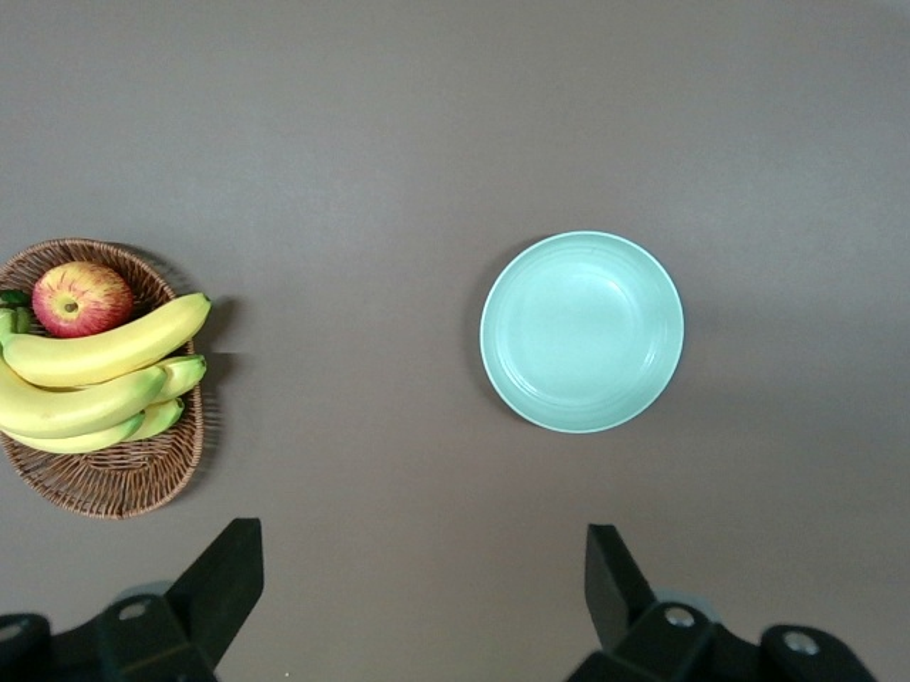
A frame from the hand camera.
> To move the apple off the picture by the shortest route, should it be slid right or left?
Left
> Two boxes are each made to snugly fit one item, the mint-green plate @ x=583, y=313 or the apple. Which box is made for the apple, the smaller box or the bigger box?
The smaller box
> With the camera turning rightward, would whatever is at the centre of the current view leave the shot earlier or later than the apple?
Later
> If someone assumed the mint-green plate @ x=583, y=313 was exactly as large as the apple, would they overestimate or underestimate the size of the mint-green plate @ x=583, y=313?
Underestimate
